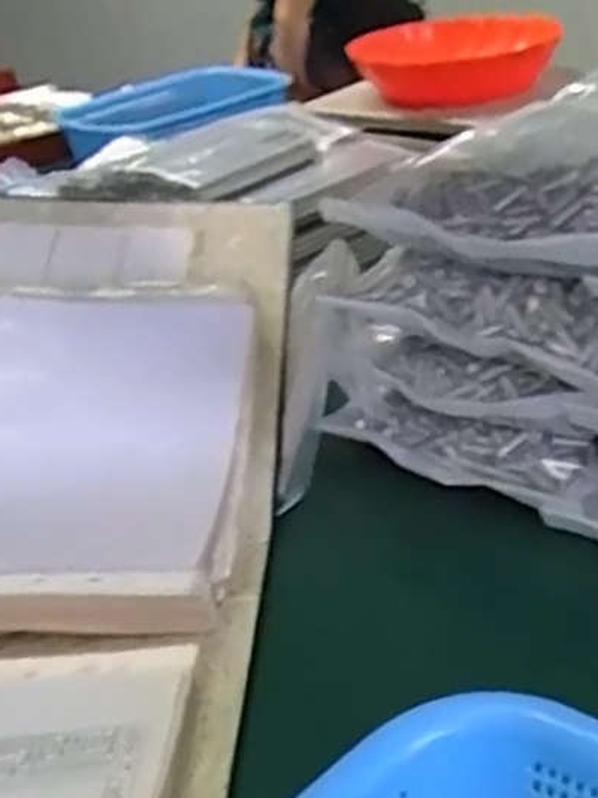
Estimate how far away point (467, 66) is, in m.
0.94
